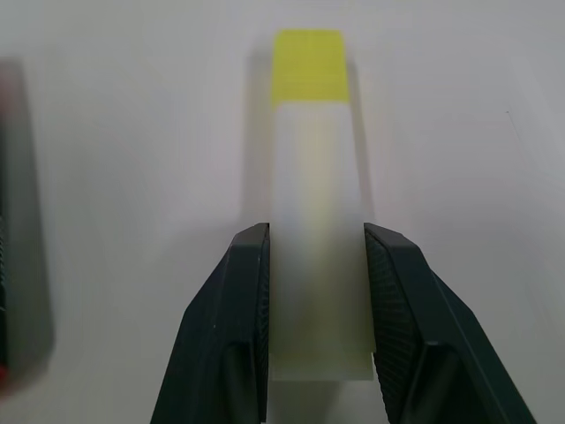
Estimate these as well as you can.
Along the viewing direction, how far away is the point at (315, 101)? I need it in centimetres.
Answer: Somewhere near 10.4 centimeters.
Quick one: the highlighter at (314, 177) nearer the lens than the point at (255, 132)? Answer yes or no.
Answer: Yes
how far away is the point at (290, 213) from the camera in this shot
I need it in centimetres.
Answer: It's about 9.0 centimeters away.
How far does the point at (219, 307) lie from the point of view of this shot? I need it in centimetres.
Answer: Looks like 6.4 centimeters.
